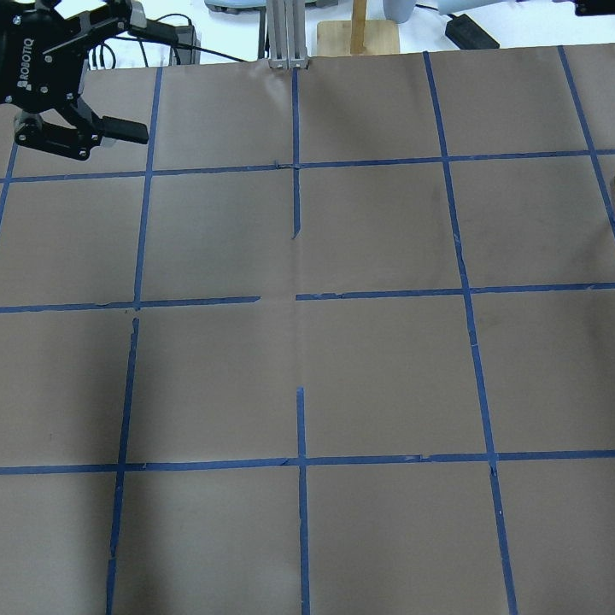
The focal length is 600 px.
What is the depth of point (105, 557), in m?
0.748
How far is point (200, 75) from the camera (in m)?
1.082
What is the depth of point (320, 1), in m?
1.224
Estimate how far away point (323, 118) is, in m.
1.025
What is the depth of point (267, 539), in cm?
74.6
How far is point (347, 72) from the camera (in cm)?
105.5
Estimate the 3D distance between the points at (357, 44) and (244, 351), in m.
0.671
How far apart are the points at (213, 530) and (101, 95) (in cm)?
77.5
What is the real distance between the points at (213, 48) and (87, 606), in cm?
101.5
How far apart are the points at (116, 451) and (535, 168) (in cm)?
76.6
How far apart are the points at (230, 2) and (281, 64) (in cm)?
28.1
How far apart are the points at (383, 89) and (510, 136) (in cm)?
23.0
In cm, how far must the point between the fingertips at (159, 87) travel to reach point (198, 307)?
43.8
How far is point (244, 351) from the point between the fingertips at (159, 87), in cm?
44.3
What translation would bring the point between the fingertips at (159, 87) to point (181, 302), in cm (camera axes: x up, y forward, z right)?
-17.3, 40.7, -5.3
